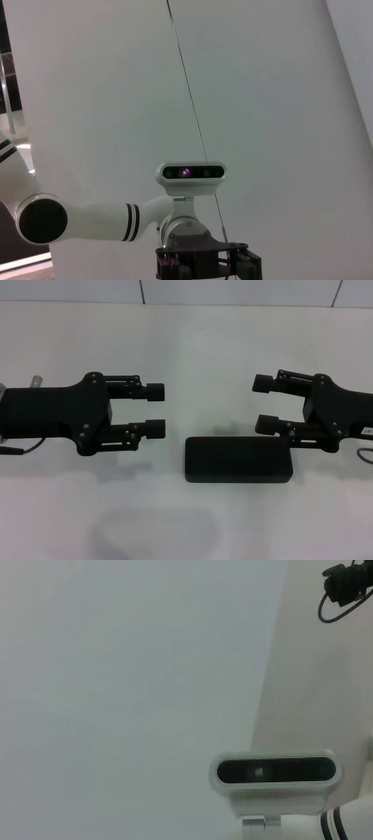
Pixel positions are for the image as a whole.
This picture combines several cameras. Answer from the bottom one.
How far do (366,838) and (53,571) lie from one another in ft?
1.755

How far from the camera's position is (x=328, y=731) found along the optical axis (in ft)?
5.706

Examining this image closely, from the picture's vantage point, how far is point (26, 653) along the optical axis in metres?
0.873

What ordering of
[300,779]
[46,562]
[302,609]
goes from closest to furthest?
[300,779] → [46,562] → [302,609]

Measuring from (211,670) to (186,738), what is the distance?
9.5 cm

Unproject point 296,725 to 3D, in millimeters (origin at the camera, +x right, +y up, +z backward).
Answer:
(285, -66, -1732)

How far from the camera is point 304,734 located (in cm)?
173.3

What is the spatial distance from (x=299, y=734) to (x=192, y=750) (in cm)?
90.4

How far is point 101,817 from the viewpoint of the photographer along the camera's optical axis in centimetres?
87.9

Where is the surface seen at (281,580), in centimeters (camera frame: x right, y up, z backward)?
(12.2, 15.5, -87.3)

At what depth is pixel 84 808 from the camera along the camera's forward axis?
87.9cm

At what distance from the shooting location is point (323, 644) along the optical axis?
5.697ft

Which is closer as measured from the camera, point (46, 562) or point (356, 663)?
point (46, 562)

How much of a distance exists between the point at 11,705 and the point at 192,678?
24.2 centimetres

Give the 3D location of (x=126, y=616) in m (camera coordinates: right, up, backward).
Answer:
(-0.079, 0.109, -0.870)

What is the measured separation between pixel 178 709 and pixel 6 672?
9.07 inches

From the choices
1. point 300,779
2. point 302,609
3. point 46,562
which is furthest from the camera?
point 302,609

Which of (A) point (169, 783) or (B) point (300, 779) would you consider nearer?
(B) point (300, 779)

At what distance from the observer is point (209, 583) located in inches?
34.18

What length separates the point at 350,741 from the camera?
1.749 metres

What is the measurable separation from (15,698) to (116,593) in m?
0.192

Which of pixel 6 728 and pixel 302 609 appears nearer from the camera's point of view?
pixel 6 728

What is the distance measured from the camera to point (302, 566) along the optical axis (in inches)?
67.62
